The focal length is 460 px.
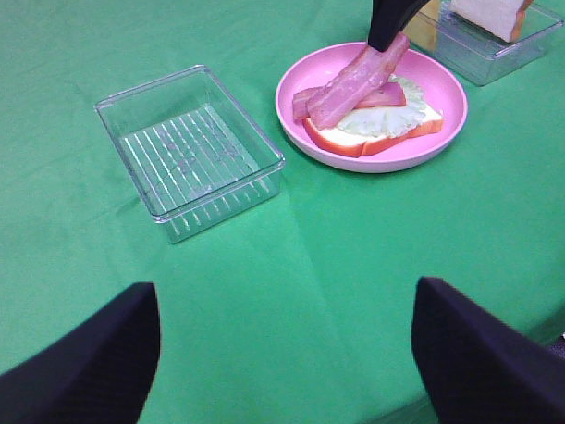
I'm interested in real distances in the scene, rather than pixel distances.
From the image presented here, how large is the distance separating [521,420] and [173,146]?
481 mm

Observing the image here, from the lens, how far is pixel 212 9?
2.307 ft

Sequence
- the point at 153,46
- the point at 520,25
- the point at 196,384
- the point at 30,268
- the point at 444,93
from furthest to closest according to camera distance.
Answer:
1. the point at 153,46
2. the point at 520,25
3. the point at 444,93
4. the point at 30,268
5. the point at 196,384

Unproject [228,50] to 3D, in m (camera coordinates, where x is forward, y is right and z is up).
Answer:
(0.631, -0.075, 0.226)

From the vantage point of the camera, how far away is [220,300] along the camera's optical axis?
395mm

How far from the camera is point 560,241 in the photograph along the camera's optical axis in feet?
1.368

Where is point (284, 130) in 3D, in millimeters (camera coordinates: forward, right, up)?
(524, 2, 94)

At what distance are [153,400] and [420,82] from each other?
1.448 feet

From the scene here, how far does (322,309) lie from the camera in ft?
1.266

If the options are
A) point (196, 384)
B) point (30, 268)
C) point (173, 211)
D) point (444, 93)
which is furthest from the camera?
point (444, 93)

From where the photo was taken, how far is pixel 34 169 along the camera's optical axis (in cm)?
50.2

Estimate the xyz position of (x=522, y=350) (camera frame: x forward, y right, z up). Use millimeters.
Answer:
(84, 43, -25)

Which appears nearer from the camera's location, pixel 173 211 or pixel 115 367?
pixel 115 367

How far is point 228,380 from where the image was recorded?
1.162 feet

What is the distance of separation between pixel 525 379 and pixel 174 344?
334 mm

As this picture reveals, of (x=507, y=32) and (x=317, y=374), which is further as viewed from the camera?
(x=507, y=32)

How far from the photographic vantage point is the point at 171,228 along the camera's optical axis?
1.372 feet

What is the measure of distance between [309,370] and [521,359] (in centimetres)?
29.2

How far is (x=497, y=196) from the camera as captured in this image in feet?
1.480

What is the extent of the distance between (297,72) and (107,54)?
28.3cm

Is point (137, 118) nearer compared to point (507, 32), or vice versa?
point (137, 118)

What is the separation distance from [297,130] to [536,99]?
287 millimetres

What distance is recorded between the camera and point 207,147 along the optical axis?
51.1cm
